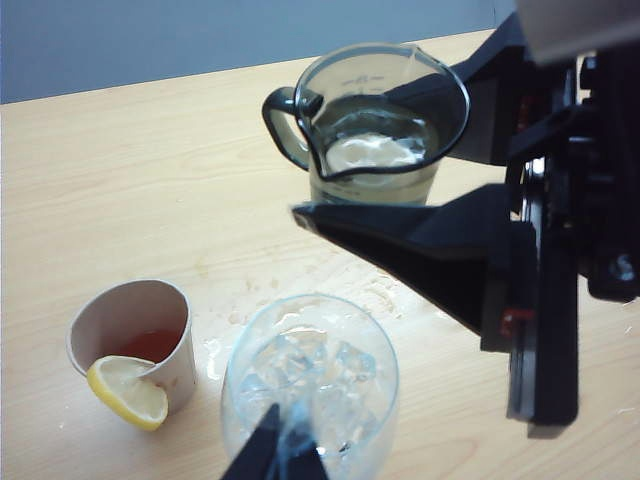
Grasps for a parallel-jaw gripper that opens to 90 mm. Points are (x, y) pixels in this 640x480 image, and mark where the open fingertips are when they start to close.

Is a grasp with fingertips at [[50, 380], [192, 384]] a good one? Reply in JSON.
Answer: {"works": false, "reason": "slips"}

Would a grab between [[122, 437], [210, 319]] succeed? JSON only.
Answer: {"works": true}

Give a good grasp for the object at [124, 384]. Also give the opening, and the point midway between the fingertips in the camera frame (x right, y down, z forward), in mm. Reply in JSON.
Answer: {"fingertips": [[60, 358], [199, 363]], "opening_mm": 88, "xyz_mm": [-128, 77, 294]}

